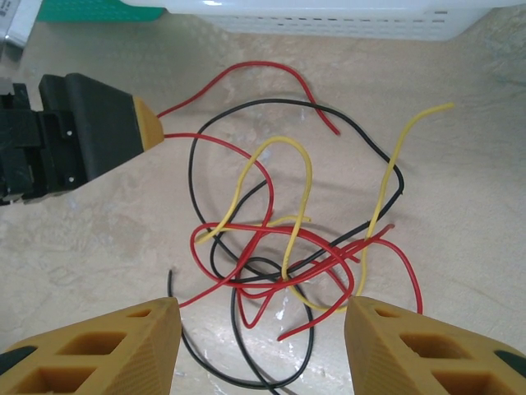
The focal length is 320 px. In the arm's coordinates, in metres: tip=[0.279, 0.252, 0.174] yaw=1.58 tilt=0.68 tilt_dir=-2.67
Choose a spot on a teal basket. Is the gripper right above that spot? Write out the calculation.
Teal basket: pixel (97, 16)
Going straight down, the gripper lands at: (326, 273)
Gap right in the picture ≈ -0.222 m
Gap up in the picture ≈ 0.239 m
Picture right, in the arm's axes = (cos(yaw), sin(yaw)) = (cos(1.58), sin(1.58)) = (-0.009, 1.000)
Picture up, in the arm's axes = (-sin(yaw), cos(yaw)) = (-1.000, -0.009)
Move = gap right * picture right + gap up * picture up = -0.222 * (-0.009, 1.000) + 0.239 * (-1.000, -0.009) = (-0.237, -0.224) m
Goal = tip + move = (0.279, 0.252) + (-0.237, -0.224) = (0.042, 0.028) m
Distance to move = sqrt((-0.237)^2 + (-0.224)^2) = 0.326 m
Lined up (within 0.02 m)? 0.326 >= 0.02, so no
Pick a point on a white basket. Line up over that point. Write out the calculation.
White basket: pixel (428, 25)
Going straight down, the gripper lands at: (326, 273)
Gap right in the picture ≈ 0.065 m
Gap up in the picture ≈ 0.149 m
Picture right, in the arm's axes = (cos(yaw), sin(yaw)) = (cos(1.58), sin(1.58)) = (-0.009, 1.000)
Picture up, in the arm's axes = (-sin(yaw), cos(yaw)) = (-1.000, -0.009)
Move = gap right * picture right + gap up * picture up = 0.065 * (-0.009, 1.000) + 0.149 * (-1.000, -0.009) = (-0.150, 0.064) m
Goal = tip + move = (0.279, 0.252) + (-0.150, 0.064) = (0.129, 0.316) m
Distance to move = sqrt((-0.150)^2 + 0.064^2) = 0.163 m
Lined up before moving (within 0.02 m)? 0.163 >= 0.02, so no
